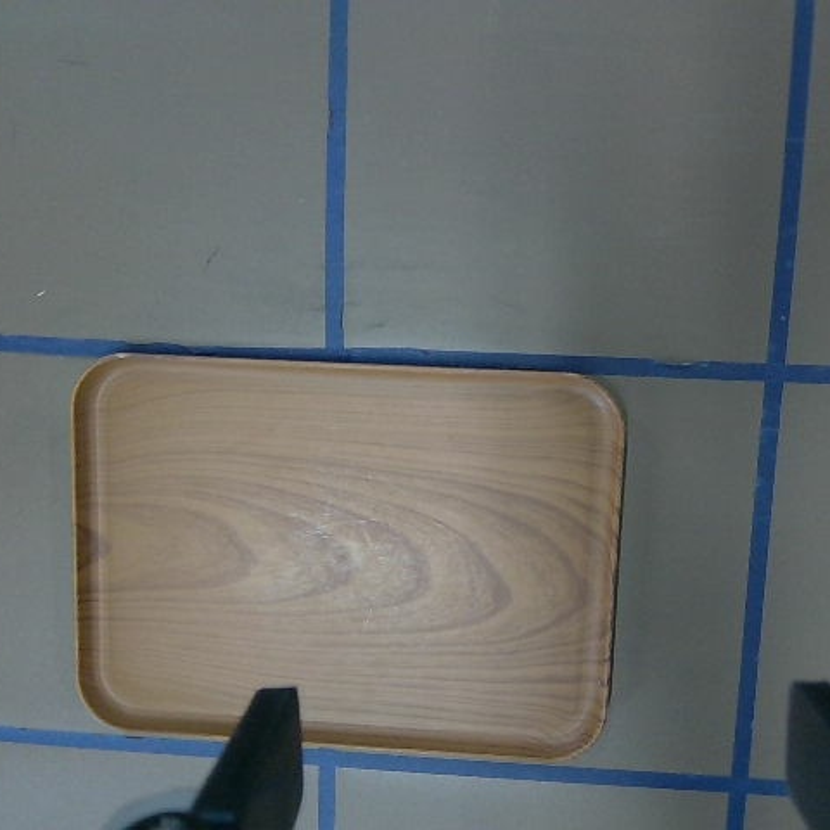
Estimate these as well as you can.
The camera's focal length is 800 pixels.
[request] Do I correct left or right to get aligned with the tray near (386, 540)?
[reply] left
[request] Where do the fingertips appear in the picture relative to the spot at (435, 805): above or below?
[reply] above
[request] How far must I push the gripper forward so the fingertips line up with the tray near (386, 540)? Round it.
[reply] 30 cm
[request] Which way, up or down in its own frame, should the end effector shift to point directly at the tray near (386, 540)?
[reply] down
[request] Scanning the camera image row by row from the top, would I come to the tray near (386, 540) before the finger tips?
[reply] yes
